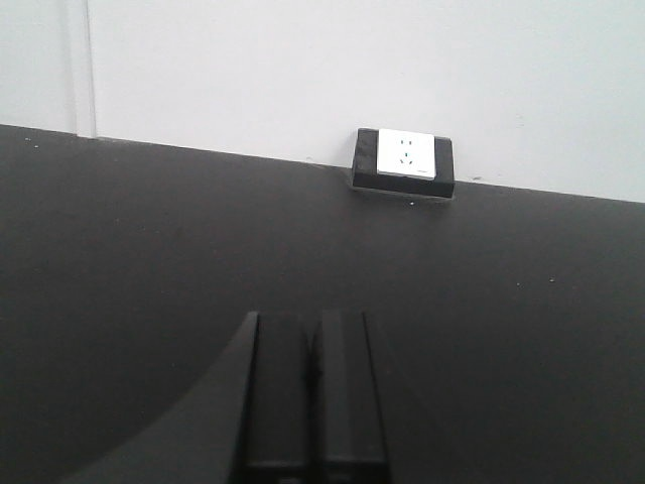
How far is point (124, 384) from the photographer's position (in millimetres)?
334

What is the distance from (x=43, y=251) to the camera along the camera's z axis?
1.555ft

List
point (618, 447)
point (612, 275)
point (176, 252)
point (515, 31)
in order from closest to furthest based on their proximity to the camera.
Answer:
point (618, 447) < point (176, 252) < point (612, 275) < point (515, 31)

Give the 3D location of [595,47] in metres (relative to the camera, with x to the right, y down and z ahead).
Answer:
(0.405, -0.244, 0.717)

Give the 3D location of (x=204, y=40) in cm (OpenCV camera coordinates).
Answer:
(-15.8, -26.3, 74.0)

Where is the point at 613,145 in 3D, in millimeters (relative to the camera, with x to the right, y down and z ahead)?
(469, -114, 779)

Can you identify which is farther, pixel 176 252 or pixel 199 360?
pixel 176 252

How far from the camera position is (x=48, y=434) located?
0.29 meters

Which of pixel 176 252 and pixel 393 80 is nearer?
pixel 176 252

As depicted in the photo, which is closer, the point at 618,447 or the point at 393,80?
the point at 618,447

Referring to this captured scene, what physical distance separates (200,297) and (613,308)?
0.40 m

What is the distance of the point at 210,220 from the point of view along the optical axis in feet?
1.89

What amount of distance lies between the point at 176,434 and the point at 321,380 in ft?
0.09

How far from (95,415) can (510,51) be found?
693 millimetres

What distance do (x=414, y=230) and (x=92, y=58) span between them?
544 millimetres

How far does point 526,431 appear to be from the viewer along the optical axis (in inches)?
13.24

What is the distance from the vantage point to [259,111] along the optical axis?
0.78 meters

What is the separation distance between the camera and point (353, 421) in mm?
80

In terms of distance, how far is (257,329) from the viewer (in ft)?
0.35

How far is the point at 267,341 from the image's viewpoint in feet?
0.34

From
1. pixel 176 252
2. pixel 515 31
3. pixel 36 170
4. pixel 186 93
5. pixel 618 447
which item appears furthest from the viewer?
pixel 186 93

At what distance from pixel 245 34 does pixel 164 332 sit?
19.62 inches

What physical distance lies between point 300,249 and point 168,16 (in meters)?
0.42
